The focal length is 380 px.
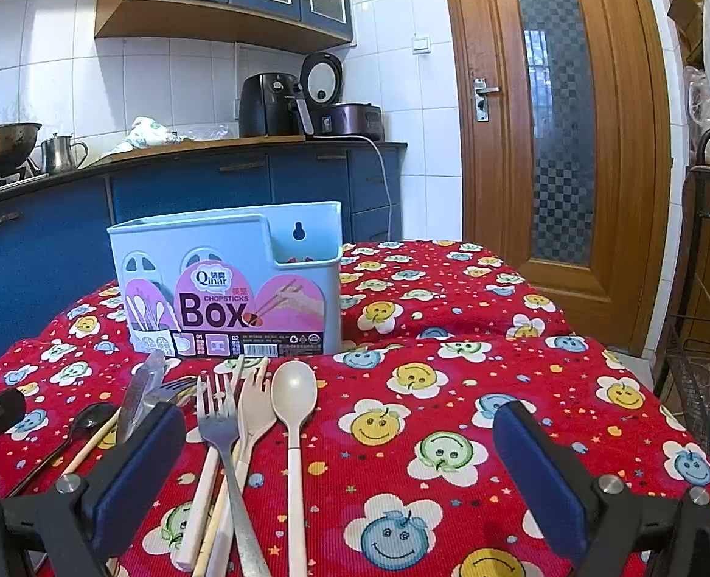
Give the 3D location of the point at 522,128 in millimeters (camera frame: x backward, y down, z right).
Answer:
(-1238, -613, 648)

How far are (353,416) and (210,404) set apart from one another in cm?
8.4

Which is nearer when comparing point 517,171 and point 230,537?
point 230,537

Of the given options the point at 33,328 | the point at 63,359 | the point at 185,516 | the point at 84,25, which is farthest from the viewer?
the point at 84,25

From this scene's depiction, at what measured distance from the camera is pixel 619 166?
107.9 cm

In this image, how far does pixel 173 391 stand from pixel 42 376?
0.512 feet

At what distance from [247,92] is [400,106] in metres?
0.673

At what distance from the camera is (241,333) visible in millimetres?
272

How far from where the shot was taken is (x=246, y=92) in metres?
1.221

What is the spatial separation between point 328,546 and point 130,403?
160 mm

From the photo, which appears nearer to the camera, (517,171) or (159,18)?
(159,18)

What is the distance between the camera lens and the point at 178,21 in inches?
37.43

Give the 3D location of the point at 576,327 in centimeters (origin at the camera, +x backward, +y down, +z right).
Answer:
(-135.3, 15.6, 92.4)

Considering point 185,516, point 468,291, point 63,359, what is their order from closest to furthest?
point 185,516
point 63,359
point 468,291

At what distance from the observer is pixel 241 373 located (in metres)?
0.252

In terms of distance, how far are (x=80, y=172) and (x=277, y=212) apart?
569 millimetres

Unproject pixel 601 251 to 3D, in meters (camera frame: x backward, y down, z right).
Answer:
(-1.218, -0.148, 0.959)

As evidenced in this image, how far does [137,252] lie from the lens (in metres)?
0.256

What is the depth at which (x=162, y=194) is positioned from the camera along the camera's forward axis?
0.746 metres

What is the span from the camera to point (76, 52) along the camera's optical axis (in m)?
0.801

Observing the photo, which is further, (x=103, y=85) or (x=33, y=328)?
(x=103, y=85)

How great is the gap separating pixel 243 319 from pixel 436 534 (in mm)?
201

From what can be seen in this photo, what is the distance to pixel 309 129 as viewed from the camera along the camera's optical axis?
123.5 cm
